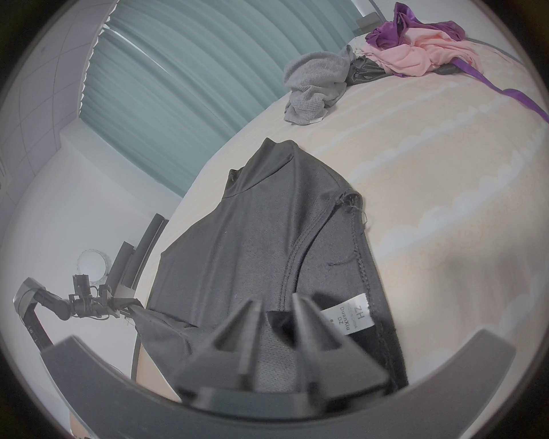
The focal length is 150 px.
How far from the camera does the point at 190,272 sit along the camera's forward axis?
23.3cm

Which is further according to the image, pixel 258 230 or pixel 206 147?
pixel 206 147

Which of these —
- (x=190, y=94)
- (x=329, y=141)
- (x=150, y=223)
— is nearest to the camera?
(x=329, y=141)

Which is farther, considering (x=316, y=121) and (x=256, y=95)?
(x=256, y=95)

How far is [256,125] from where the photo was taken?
66.5 cm

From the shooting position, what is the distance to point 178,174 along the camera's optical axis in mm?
1906

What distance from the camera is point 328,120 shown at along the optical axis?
0.732 ft

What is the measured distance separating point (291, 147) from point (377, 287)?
0.215 meters

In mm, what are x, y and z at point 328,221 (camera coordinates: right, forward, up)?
(46, 120, -1)

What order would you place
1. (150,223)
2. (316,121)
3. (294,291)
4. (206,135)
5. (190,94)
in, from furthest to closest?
(150,223), (206,135), (190,94), (316,121), (294,291)

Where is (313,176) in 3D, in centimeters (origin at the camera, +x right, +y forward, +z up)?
(4.3, 15.5, 4.6)

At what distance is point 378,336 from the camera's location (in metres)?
0.056

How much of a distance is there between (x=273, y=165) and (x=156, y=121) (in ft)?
6.553

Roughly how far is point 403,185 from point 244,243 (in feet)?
0.564

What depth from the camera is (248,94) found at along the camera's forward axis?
3.493ft

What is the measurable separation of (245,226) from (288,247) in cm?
8.5

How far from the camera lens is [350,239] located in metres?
0.101

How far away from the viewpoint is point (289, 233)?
13.7 centimetres

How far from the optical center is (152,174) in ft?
6.159

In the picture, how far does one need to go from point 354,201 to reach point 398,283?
67mm

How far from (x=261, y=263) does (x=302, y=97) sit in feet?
0.943

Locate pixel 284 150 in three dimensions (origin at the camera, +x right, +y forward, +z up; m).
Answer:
(0.016, 0.235, 0.116)

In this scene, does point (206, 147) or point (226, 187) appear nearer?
point (226, 187)
